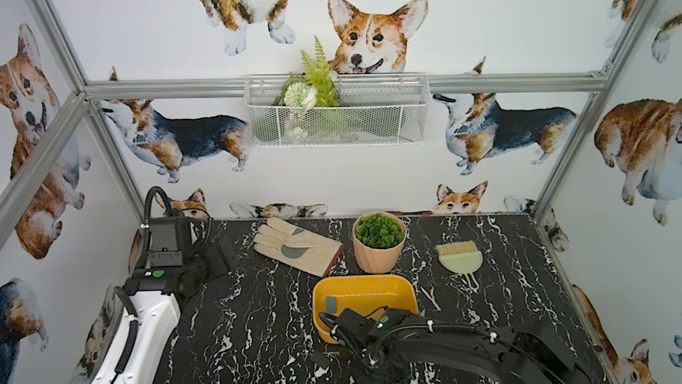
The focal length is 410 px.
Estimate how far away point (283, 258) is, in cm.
113.4
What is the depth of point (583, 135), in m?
1.042
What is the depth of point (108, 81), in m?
0.937
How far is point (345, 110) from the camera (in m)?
0.860
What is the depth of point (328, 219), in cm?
124.7
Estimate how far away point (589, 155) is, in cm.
103.7
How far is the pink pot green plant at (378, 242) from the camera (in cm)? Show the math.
Edge pixels: (353, 242), (403, 242)
Physical span ≈ 12.8 cm
Apparent span = 403 - 353 = 50 px
Distance = focal length * physical span / apparent span = 410 * 12.8 / 50 = 105.0 cm
